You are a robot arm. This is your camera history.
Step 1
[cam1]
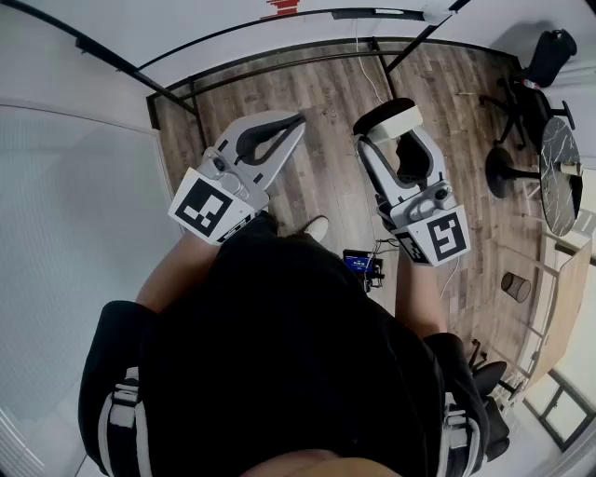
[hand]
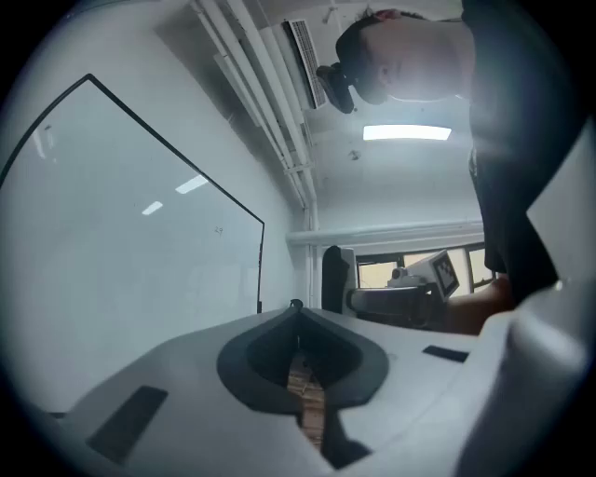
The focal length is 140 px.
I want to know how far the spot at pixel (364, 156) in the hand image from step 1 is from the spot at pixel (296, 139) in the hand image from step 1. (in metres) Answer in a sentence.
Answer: The segment joining the spot at pixel (364, 156) in the hand image from step 1 and the spot at pixel (296, 139) in the hand image from step 1 has a length of 1.54 meters.
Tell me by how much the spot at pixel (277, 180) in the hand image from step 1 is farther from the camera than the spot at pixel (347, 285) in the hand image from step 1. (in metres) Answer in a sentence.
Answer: Depth-wise, the spot at pixel (277, 180) in the hand image from step 1 exceeds the spot at pixel (347, 285) in the hand image from step 1 by 2.00 meters.
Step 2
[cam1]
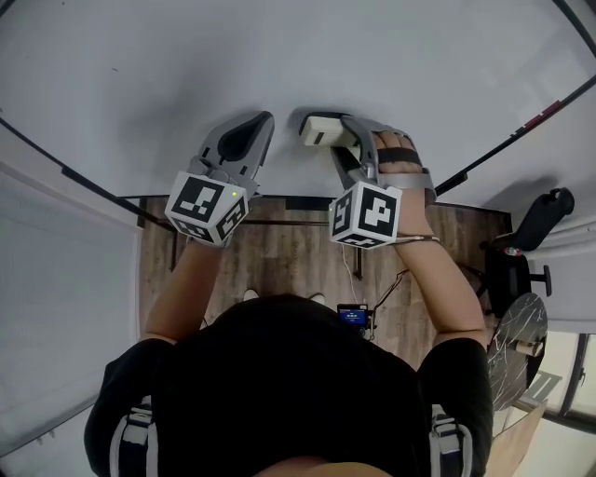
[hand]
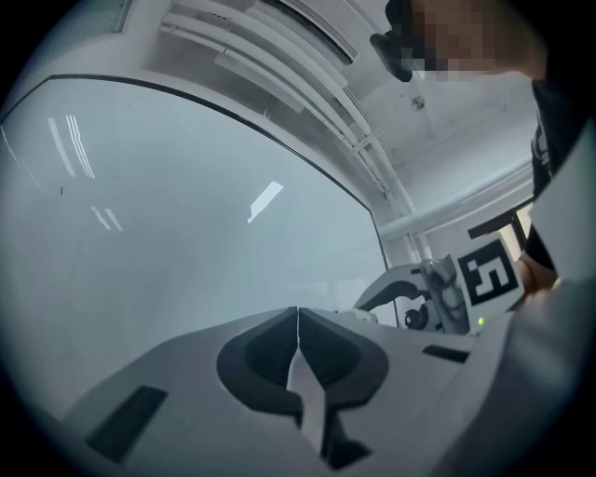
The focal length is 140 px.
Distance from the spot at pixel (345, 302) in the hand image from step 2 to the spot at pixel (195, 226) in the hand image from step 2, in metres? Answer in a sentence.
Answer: The segment joining the spot at pixel (195, 226) in the hand image from step 2 and the spot at pixel (345, 302) in the hand image from step 2 has a length of 0.26 meters.
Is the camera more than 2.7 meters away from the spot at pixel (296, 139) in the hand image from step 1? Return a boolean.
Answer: False
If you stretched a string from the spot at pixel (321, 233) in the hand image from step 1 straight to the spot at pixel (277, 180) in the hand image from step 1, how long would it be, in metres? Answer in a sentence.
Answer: Measured in 3D, the distance from the spot at pixel (321, 233) in the hand image from step 1 to the spot at pixel (277, 180) in the hand image from step 1 is 1.12 meters.
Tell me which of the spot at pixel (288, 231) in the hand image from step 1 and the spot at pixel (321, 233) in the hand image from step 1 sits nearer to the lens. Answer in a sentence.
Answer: Of the spot at pixel (288, 231) in the hand image from step 1 and the spot at pixel (321, 233) in the hand image from step 1, the one in front from the camera's view is the spot at pixel (321, 233) in the hand image from step 1.
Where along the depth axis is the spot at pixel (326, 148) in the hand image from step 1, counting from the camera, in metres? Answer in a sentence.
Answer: Seen from the camera, the spot at pixel (326, 148) in the hand image from step 1 lies at a depth of 2.15 meters.
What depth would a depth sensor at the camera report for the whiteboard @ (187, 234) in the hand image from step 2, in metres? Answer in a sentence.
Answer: From the look of it, the whiteboard @ (187, 234) in the hand image from step 2 is 0.12 meters from the camera.
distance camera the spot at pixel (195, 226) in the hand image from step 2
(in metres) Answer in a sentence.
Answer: Along the camera's viewing axis, the spot at pixel (195, 226) in the hand image from step 2 is 0.12 meters out.
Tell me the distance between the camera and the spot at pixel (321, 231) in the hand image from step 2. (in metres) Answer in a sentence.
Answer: The camera depth at the spot at pixel (321, 231) in the hand image from step 2 is 0.27 meters.
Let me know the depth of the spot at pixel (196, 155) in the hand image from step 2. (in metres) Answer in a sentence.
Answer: The spot at pixel (196, 155) in the hand image from step 2 lies at roughly 0.15 meters from the camera.
